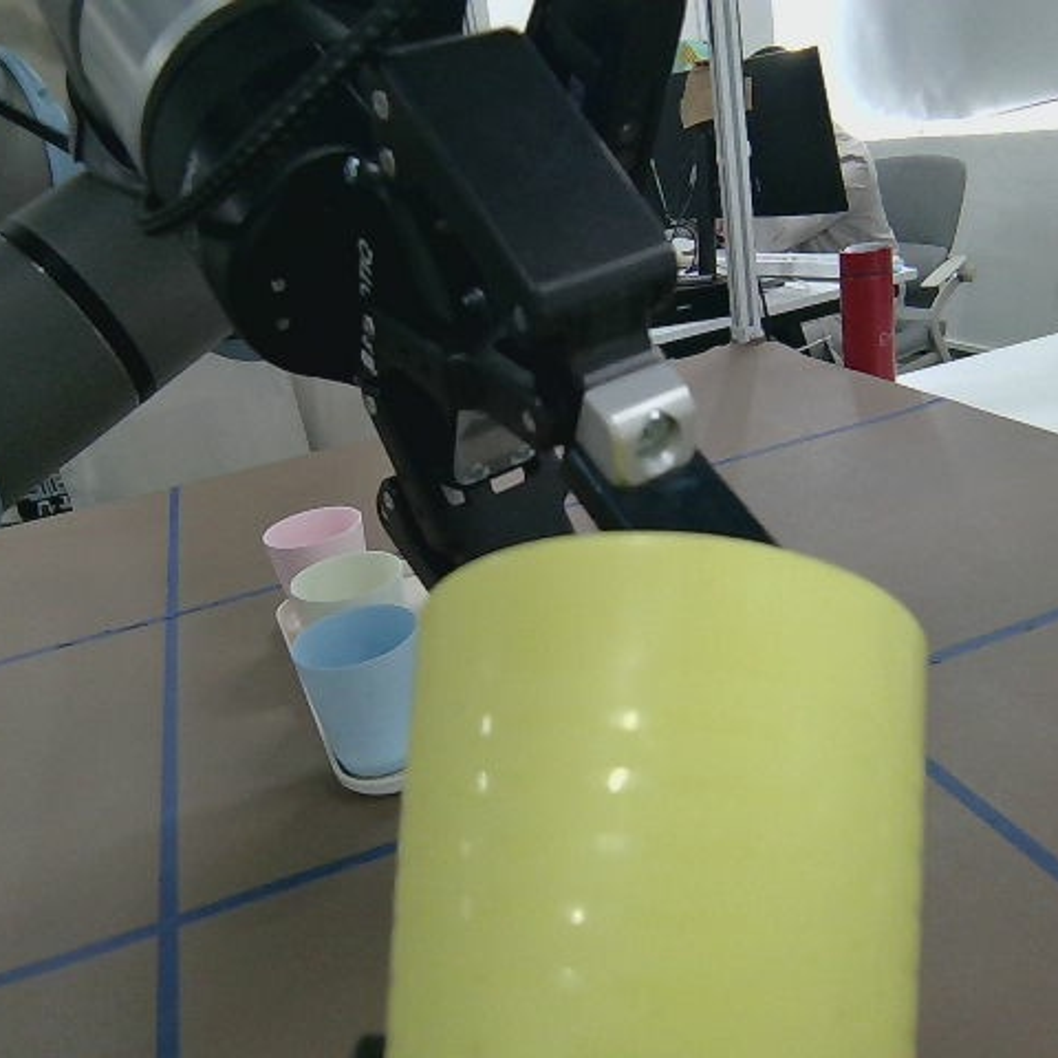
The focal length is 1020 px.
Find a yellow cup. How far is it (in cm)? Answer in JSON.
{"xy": [660, 843], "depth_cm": 11.3}
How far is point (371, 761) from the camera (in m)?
0.597
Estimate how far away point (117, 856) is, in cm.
58.5
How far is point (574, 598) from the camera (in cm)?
12.4
